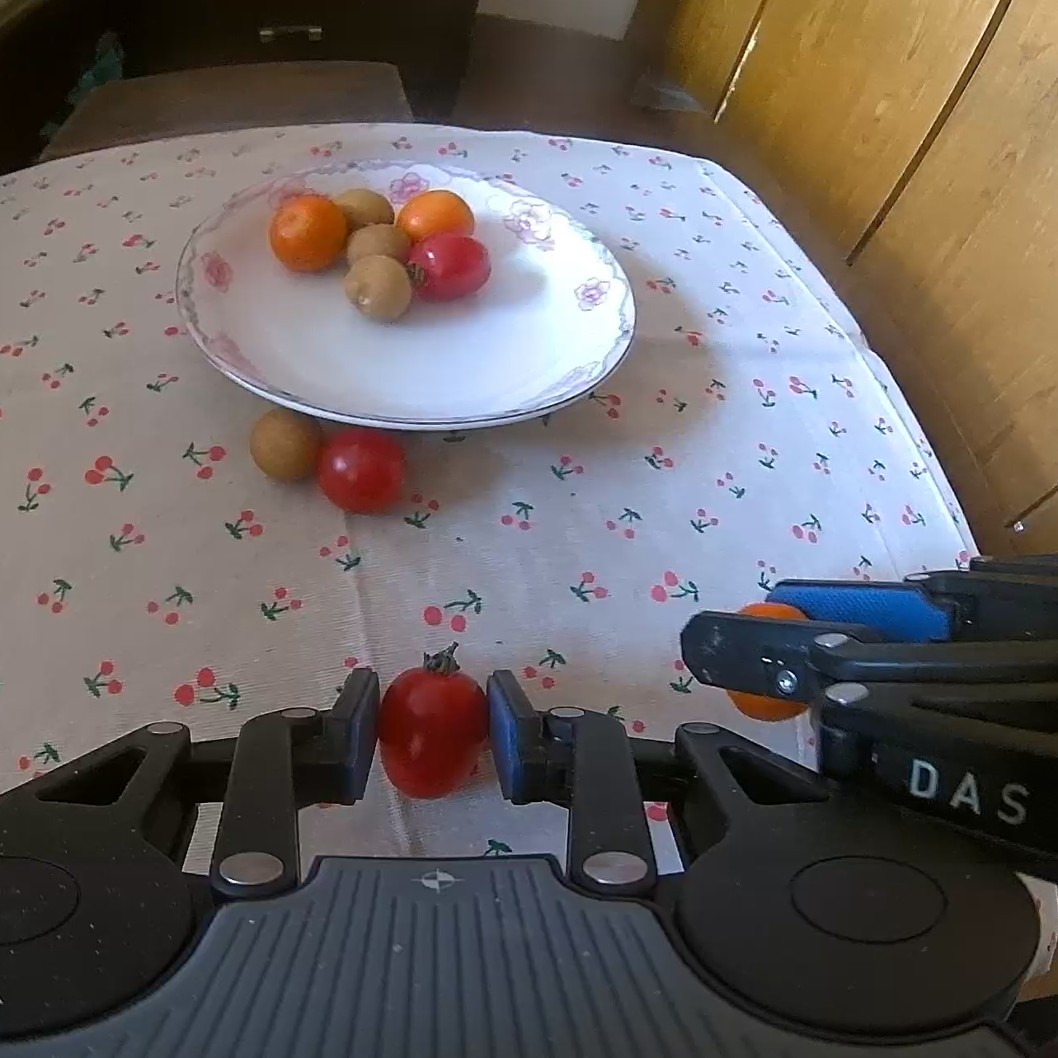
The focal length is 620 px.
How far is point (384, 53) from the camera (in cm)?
72.4
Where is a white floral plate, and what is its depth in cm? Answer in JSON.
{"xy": [500, 356], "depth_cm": 24.1}
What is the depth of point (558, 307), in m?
0.26
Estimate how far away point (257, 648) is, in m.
0.18
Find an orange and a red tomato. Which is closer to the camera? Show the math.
Orange: at (307, 229), depth ≈ 23.2 cm
Red tomato: at (363, 464), depth ≈ 18.9 cm
Compare the depths: 18.9 < 23.2
Closer to the camera: red tomato
